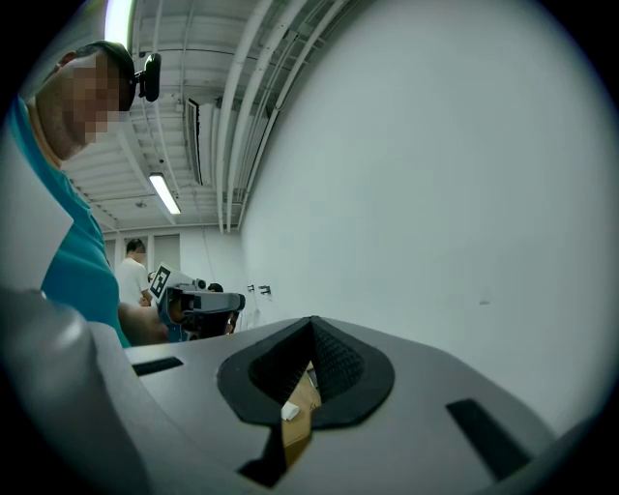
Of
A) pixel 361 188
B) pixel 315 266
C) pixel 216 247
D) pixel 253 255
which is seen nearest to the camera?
pixel 361 188

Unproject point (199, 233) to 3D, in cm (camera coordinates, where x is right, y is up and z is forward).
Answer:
(-275.7, 31.5, 303.2)

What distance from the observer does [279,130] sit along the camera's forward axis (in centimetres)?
127.7

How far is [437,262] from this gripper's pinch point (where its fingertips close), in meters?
0.43

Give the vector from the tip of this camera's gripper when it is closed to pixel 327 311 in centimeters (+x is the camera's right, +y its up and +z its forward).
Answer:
(8.7, -30.5, 64.7)

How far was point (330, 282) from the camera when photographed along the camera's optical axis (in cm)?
73.4

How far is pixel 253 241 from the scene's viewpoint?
2.11 m

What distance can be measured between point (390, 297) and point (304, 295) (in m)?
0.62

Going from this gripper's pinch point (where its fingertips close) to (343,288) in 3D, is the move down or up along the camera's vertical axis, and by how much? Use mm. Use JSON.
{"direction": "down", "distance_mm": 145}

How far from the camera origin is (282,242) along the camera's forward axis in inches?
48.62

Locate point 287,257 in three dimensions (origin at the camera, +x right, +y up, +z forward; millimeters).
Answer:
(-202, -92, 1166)

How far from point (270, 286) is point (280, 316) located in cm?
37.5

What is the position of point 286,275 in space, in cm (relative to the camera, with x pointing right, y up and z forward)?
(-21.7, -24.1, 119.6)

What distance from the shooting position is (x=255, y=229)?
6.409 ft

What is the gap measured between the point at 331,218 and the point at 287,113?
124.6cm

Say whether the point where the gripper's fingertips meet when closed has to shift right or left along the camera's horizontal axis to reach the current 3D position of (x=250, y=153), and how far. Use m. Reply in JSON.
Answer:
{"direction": "left", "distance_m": 0.713}

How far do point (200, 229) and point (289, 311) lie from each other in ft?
10.90

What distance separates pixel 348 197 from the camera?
2.069 ft

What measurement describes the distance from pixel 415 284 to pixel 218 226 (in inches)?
158.57

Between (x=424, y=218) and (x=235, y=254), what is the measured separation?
3669mm

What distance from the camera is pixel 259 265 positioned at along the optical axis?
1.91 metres

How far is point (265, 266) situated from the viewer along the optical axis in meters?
1.69

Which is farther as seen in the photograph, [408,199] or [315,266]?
[315,266]

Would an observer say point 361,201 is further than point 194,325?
Yes

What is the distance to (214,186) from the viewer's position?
2.17 metres

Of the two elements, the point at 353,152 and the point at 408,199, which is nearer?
the point at 408,199

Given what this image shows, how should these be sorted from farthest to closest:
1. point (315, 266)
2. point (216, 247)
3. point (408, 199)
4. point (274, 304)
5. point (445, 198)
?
point (216, 247), point (274, 304), point (315, 266), point (408, 199), point (445, 198)
